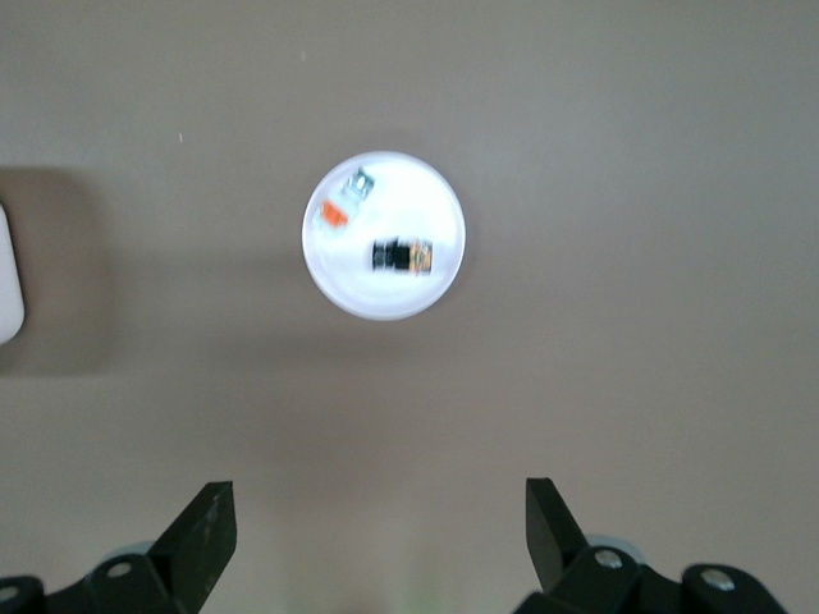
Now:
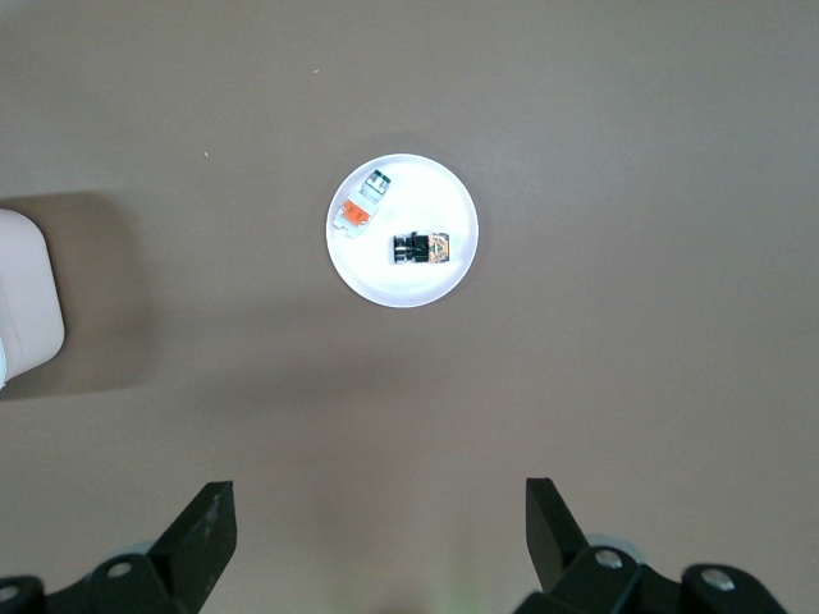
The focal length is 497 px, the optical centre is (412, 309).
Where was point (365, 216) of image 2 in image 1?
[344, 219]
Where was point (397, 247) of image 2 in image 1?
[376, 253]
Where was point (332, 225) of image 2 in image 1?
[309, 225]
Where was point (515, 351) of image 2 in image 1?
[494, 370]
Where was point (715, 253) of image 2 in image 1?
[718, 285]
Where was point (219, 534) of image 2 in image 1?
on the gripper
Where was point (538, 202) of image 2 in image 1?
[532, 216]
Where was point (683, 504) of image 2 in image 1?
[657, 540]
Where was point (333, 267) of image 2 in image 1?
[308, 271]
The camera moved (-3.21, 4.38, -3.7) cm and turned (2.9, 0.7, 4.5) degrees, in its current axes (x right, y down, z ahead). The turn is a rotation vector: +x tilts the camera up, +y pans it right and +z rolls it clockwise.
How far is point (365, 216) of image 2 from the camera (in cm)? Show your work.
Same point in image 1: (344, 219)
Lens distortion: small
Corrected for the turn = (344, 219) rotated by (-2.9, -0.7, -4.5) degrees = (333, 250)
Parallax in y = 250 - 216 = 34 px
Pixels from centre = 250 - 309 = -59 px
Depth = (focal length * move down - pixels from centre * move ahead) / parallax = (497 * 4.38 - (-59) * (-3.7)) / 34 = (2176.86 - 218.3) / 34 = 1958.56 / 34 = 57.6 cm
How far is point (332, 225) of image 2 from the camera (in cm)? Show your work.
Same point in image 1: (309, 225)
Lens distortion: small
Corrected for the turn = (309, 225) rotated by (-2.9, -0.7, -4.5) degrees = (298, 259)
Parallax in x = 298 - 332 = -34 px
Pixels from centre = 298 - 412 = -114 px
Depth = (focal length * move right - pixels from centre * move ahead) / parallax = (497 * (-3.21) - (-114) * (-3.7)) / (-34) = (-1595.37 - 421.8) / (-34) = -2017.17 / (-34) = 59.3 cm
